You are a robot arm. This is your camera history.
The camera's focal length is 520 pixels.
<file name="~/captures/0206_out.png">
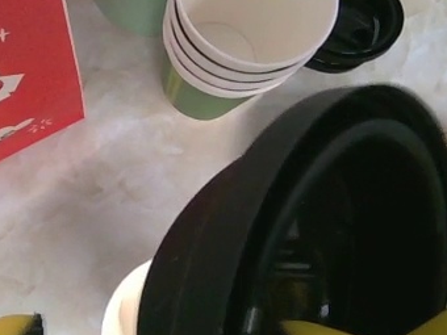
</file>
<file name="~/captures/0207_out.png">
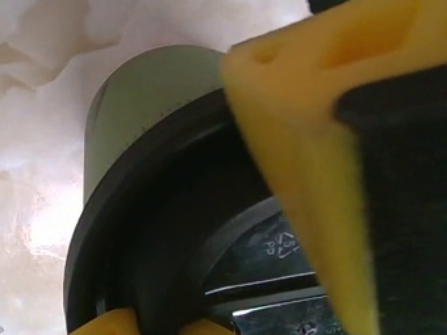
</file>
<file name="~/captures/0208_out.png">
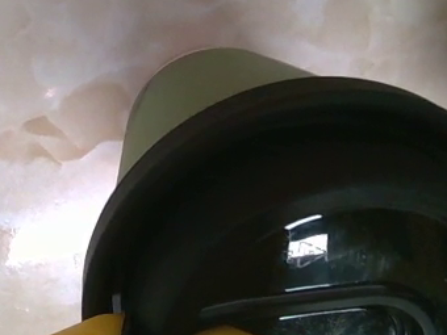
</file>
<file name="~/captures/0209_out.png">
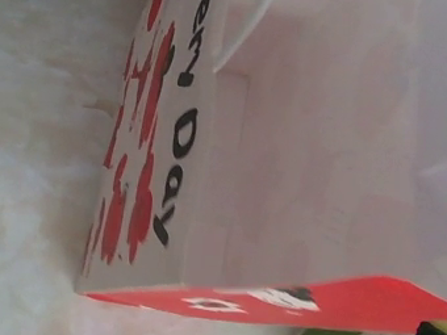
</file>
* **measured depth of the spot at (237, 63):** 17.9 inches.
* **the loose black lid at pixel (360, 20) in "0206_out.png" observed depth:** 17.0 inches.
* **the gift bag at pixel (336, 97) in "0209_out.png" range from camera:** 12.2 inches.
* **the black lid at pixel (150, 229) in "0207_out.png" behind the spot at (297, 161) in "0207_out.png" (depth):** 1.5 inches.
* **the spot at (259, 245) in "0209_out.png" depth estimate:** 14.9 inches.
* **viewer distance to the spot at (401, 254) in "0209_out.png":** 8.8 inches.
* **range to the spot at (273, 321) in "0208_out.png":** 3.7 inches.
